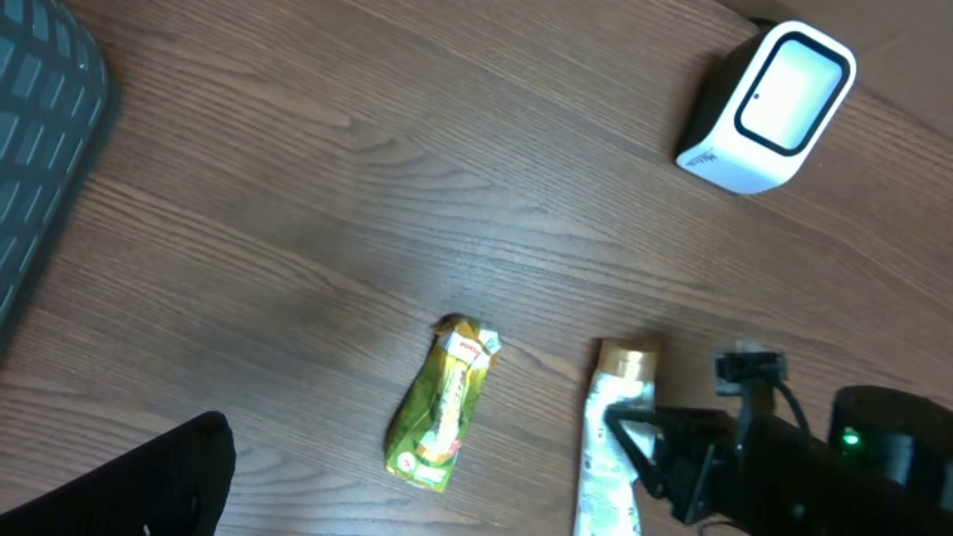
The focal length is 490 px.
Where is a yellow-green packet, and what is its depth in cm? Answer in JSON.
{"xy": [432, 422], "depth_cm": 37.8}
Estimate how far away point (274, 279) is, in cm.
39.6
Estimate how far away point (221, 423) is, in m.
0.09
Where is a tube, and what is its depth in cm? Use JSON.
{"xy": [623, 377], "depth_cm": 42.5}
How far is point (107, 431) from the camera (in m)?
0.38
